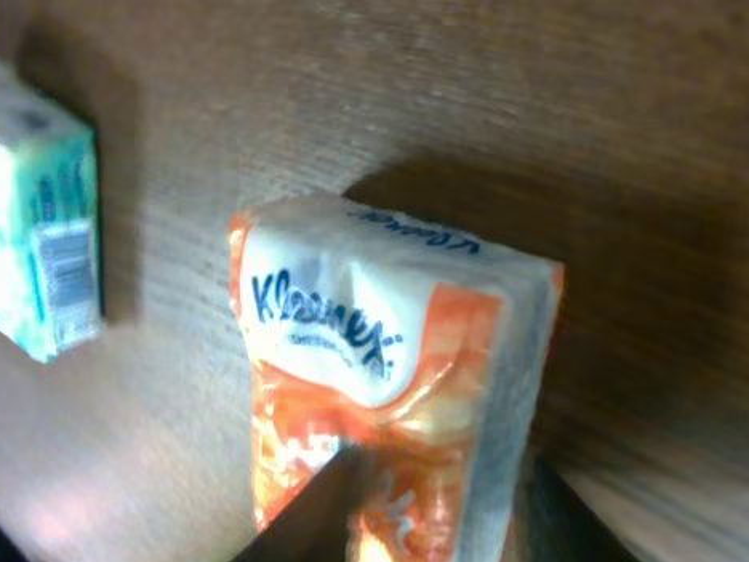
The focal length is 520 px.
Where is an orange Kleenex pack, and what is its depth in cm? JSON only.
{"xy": [394, 309], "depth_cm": 7.0}
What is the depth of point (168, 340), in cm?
16.2
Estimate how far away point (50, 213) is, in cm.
14.1
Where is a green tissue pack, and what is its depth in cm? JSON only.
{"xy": [13, 157], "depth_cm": 12.8}
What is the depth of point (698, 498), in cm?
8.4
